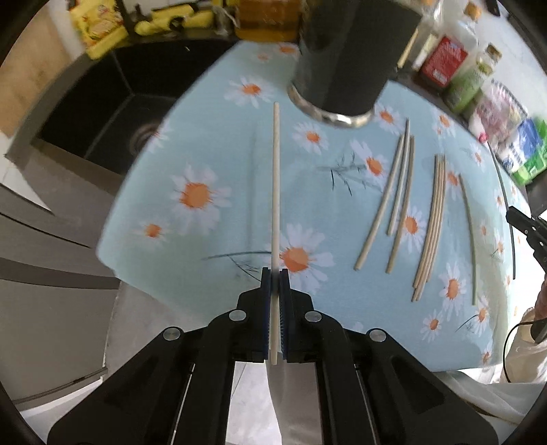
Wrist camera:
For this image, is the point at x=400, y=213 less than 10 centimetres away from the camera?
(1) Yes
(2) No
2

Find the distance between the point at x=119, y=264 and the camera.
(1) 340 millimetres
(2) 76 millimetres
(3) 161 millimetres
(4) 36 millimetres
3

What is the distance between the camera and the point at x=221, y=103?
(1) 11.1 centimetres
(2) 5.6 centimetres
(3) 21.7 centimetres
3

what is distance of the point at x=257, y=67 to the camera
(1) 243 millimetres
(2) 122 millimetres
1

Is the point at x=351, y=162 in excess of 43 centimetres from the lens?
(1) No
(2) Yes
1

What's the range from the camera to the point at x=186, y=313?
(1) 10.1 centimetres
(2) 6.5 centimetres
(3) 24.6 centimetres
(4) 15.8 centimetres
4

